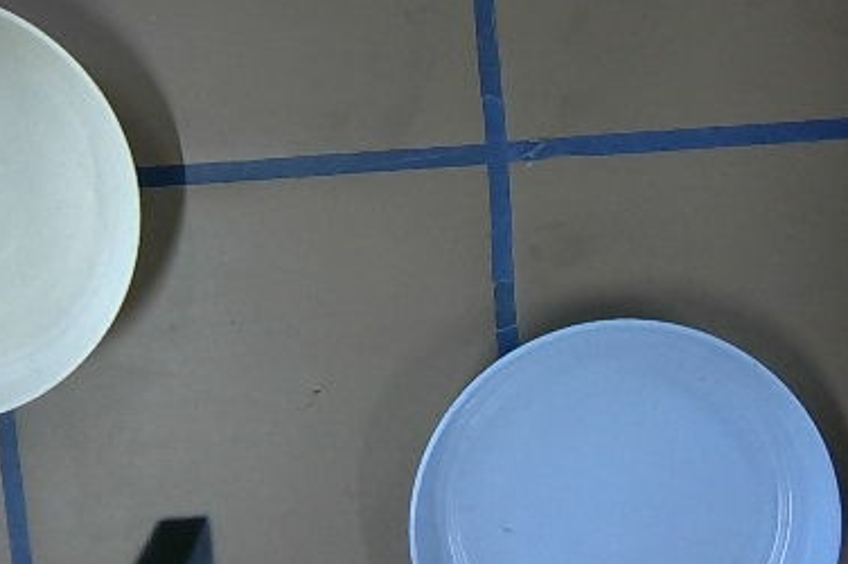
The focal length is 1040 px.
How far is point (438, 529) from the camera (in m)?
0.504
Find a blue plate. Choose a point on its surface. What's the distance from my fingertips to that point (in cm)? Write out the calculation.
Where the fingertips would meet: pixel (528, 543), depth ≈ 16.0 cm
Blue plate: pixel (628, 508), depth ≈ 51.0 cm
Forward = object depth - fingertip depth = 51.0 - 16.0 = 35.0 cm
Right of the fingertips ≈ 7.3 cm
Down from the fingertips ≈ 11.5 cm
Straight-line distance = √(forward² + right² + down²) = √(35.0² + 7.3² + 11.5²) = 37.6 cm
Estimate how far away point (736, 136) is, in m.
0.493
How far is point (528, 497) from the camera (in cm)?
50.9
